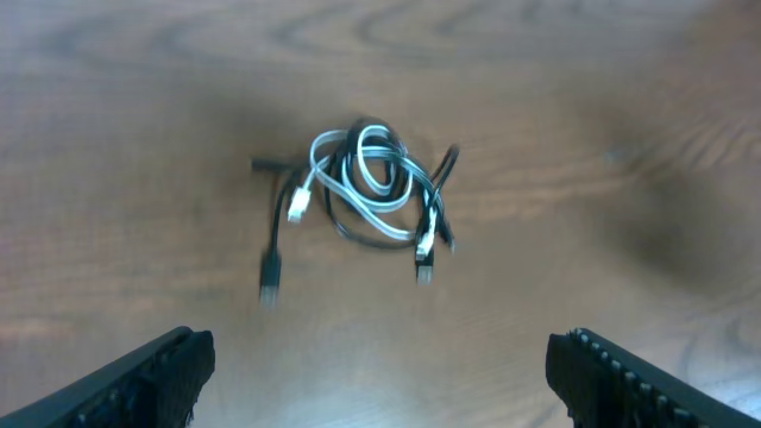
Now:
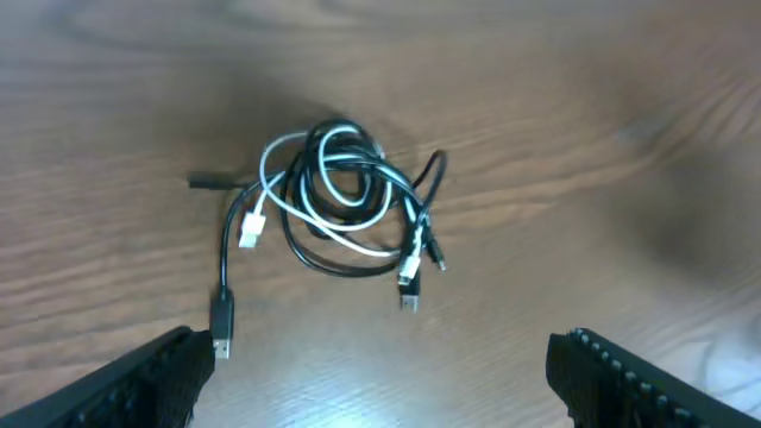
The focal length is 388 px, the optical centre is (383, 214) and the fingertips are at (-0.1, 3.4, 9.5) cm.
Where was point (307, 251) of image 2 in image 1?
[343, 224]
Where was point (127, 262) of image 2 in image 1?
[199, 222]
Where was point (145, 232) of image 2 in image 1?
[214, 200]
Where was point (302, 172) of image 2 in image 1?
[344, 157]
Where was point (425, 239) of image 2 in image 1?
[438, 222]
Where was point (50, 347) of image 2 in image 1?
[136, 283]
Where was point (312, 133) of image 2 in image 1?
[352, 127]
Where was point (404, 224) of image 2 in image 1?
[422, 209]
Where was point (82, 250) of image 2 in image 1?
[164, 210]
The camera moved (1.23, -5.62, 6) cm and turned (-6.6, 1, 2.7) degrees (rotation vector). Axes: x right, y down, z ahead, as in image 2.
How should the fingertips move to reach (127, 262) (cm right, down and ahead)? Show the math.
Same point in image 1: (199, 222)
Lens distortion: small
With the camera's turn undone = (199, 222) rotated by (6.6, -1, -2.7) degrees = (190, 186)
Disparity in y = 186 - 262 = -76 px
Pixels from centre = 186 - 214 = -28 px
Depth = (focal length * move down - pixels from centre * move ahead) / disparity = (388 * (-5.62) - (-28) * 6) / (-76) = (-2180.56 - (-168)) / (-76) = -2012.56 / (-76) = 26.5 cm
Right of the camera: about -17.7 cm
Down from the camera: about 3.3 cm
Offset = (right, down, depth) - fingertips = (-17.7, 3.3, 26.5) - (-0.1, 3.4, 9.5) = (-17.6, -0.1, 17.0) cm
Between the fingers? no
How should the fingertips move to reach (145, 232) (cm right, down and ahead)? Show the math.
Same point in image 1: (214, 200)
Lens distortion: small
With the camera's turn undone = (214, 200) rotated by (6.6, -1, -2.7) degrees = (203, 163)
Disparity in y = 163 - 232 = -69 px
Pixels from centre = 163 - 214 = -51 px
Depth = (focal length * move down - pixels from centre * move ahead) / disparity = (388 * (-5.62) - (-51) * 6) / (-69) = (-2180.56 - (-306)) / (-69) = -1874.56 / (-69) = 27.2 cm
Right of the camera: about -16.9 cm
Down from the camera: about 1.3 cm
Offset = (right, down, depth) - fingertips = (-16.9, 1.3, 27.2) - (-0.1, 3.4, 9.5) = (-16.8, -2.1, 17.7) cm
Between the fingers? no
